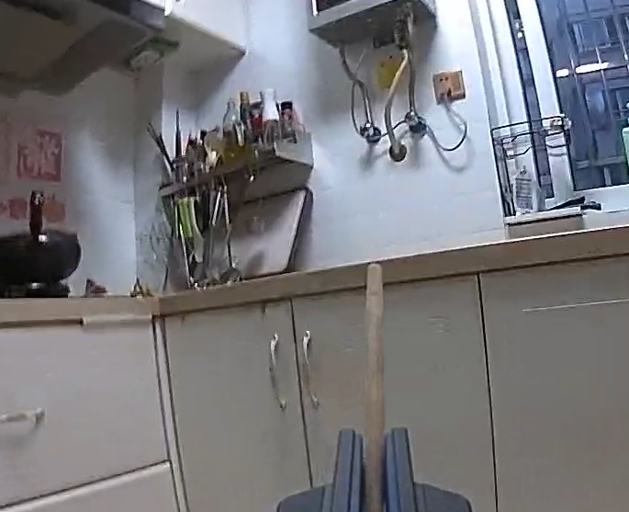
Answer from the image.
| the surface at (83, 299) distance to camera | 1.10 m. |
| the surface at (451, 67) depth estimate | 1.47 m. |
| lens-to-surface at (162, 449) distance | 1.22 m. |
| the surface at (264, 96) depth estimate | 1.80 m. |
| farther item, the surface at (600, 44) vs the surface at (223, 251) | The surface at (223, 251). |
| camera range to the surface at (253, 262) | 1.65 m. |
| the surface at (264, 96)–the surface at (162, 449) distance | 1.13 m. |
